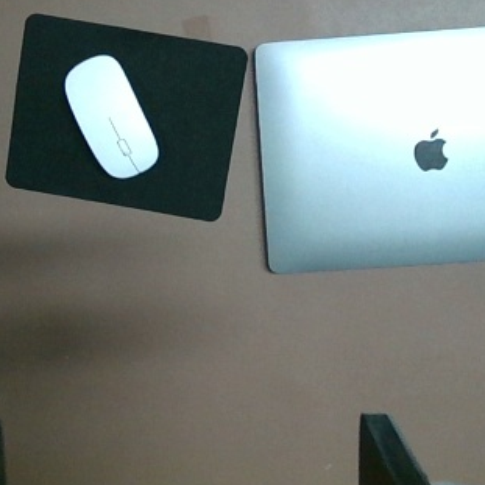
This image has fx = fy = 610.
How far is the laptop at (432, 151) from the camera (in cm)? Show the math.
True span ≈ 21.0 cm
Opposite edges: (424, 32), (440, 262)
Apparent span = sqrt((440 - 424)^2 + (262 - 32)^2) = 231 px
Distance = focal length * true span / apparent span = 610 * 21.0 / 231 = 55.5 cm
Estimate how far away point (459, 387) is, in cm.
58.0
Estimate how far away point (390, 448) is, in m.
0.129
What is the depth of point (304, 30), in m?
0.543
